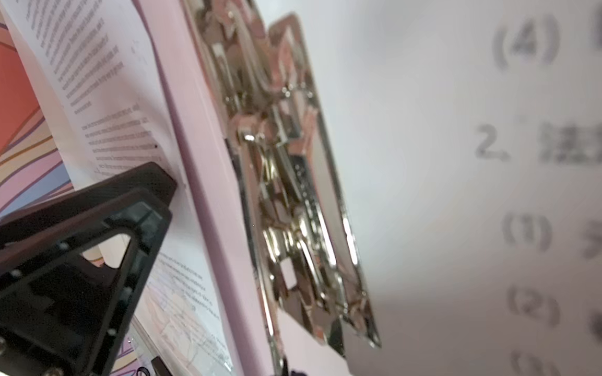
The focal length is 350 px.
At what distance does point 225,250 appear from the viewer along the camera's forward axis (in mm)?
136

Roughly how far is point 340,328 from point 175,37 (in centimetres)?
8.8

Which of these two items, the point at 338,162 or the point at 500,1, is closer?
the point at 500,1

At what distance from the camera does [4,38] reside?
1.358 ft

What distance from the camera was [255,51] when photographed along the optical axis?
7.5 cm

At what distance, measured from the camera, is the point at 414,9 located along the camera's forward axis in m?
0.05

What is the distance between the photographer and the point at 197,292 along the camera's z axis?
0.610ft

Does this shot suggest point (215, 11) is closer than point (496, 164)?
No

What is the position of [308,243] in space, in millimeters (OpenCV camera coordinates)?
(1, 13, 87)

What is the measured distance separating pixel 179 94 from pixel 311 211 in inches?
2.42

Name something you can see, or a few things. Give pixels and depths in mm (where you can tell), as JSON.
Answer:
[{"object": "metal clip", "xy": [290, 179], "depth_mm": 83}, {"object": "loose files", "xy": [73, 43]}]

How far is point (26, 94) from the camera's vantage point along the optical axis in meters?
0.44

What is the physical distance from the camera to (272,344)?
0.336ft

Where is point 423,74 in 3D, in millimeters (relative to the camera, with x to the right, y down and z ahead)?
(17, -15, 50)

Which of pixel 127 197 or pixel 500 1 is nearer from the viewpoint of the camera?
pixel 500 1

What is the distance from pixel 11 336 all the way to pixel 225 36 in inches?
4.86

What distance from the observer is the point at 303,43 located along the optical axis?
0.208 feet
